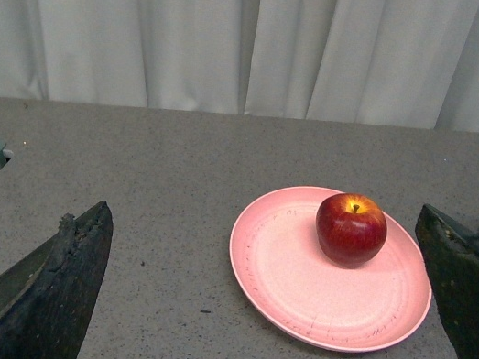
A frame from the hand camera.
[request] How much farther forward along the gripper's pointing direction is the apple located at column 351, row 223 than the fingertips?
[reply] 22.6 cm.
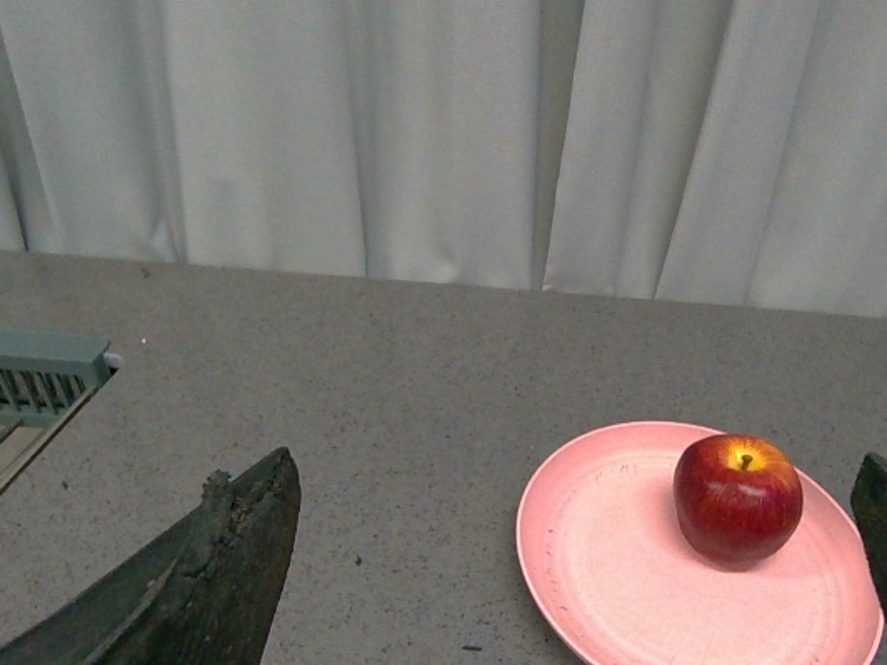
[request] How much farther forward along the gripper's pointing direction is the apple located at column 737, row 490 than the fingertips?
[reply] 22.4 cm.
